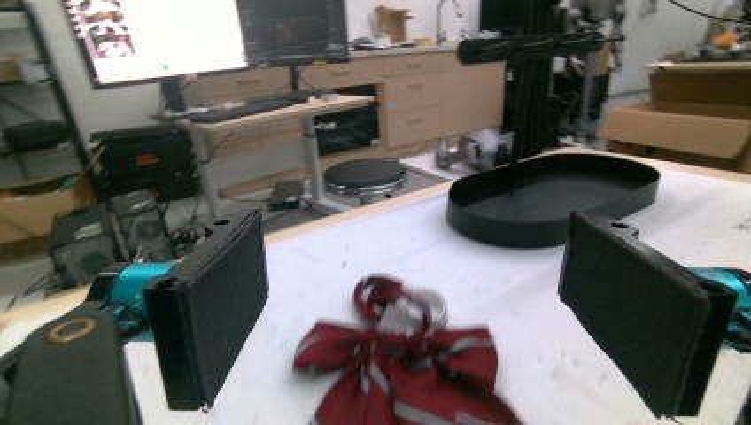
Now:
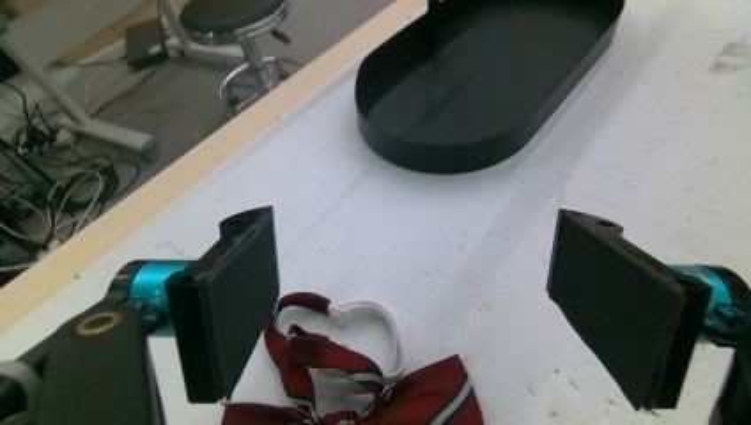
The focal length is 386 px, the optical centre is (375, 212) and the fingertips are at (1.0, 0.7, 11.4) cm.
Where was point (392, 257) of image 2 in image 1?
[453, 279]
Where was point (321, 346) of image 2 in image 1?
[395, 296]
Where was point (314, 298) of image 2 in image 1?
[393, 278]
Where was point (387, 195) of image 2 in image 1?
[458, 251]
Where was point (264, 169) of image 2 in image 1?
[373, 228]
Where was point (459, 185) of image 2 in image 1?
[513, 253]
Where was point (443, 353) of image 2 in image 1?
[477, 324]
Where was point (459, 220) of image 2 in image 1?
[508, 270]
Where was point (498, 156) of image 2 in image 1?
[545, 243]
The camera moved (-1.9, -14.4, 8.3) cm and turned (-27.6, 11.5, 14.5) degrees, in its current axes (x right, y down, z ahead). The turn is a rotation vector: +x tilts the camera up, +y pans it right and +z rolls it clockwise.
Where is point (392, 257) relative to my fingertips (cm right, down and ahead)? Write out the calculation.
Match in image 1: (453, 279)
Lens distortion: small
With the camera's turn undone = (453, 279) rotated by (27.6, -11.5, -14.5) degrees = (366, 78)
Parallax in y = 78 − 257 = -179 px
Pixels from centre = 78 − 212 = -134 px
Depth = (focal length × move down − pixels from centre × move ahead) ÷ parallax = (386 × (-14.4) − (-134) × 8.3) ÷ (-179) = (-5558.4 − (-1112.2)) ÷ (-179) = -4446.2 ÷ (-179) = 24.8 cm
Right of the camera = (x − centre x) × depth ÷ focal length = (392 − 375) × 24.8 ÷ 386 = 1.1 cm
Down from the camera = (y − centre y) × depth ÷ focal length = (257 − 212) × 24.8 ÷ 386 = 2.9 cm
Offset = (right, down, depth) − fingertips = (1.1, 2.9, 24.8) − (1.0, 0.7, 11.4) = (0.1, 2.2, 13.4) cm
Is that point where the fingertips would close? no
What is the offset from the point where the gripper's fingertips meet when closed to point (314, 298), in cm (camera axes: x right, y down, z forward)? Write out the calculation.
Match in image 1: (393, 278)
Lens distortion: small
With the camera's turn undone = (393, 278) rotated by (27.6, -11.5, -14.5) degrees = (306, 92)
Parallax in y = 92 − 298 = -206 px
Pixels from centre = 92 − 212 = -120 px
Depth = (focal length × move down − pixels from centre × move ahead) ÷ parallax = (386 × (-14.4) − (-120) × 8.3) ÷ (-206) = (-5558.4 − (-996)) ÷ (-206) = -4562.4 ÷ (-206) = 22.1 cm
Right of the camera = (x − centre x) × depth ÷ focal length = (314 − 375) × 22.1 ÷ 386 = -3.5 cm
Down from the camera = (y − centre y) × depth ÷ focal length = (298 − 212) × 22.1 ÷ 386 = 4.9 cm
Offset = (right, down, depth) − fingertips = (-3.5, 4.9, 22.1) − (1.0, 0.7, 11.4) = (-4.5, 4.2, 10.7) cm
Is that point where the fingertips would close? no
